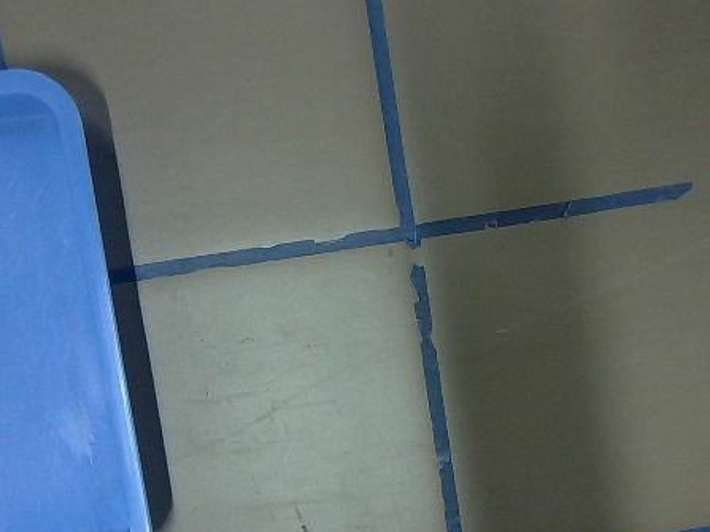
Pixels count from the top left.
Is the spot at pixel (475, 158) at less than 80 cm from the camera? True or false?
true
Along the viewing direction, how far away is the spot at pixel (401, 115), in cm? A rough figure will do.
47 cm
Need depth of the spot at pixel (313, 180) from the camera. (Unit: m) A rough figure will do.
0.48 m
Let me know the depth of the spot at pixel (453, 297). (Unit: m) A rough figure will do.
0.48 m
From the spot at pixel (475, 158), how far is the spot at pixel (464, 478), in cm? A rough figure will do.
22 cm
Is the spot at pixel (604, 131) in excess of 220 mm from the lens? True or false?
true
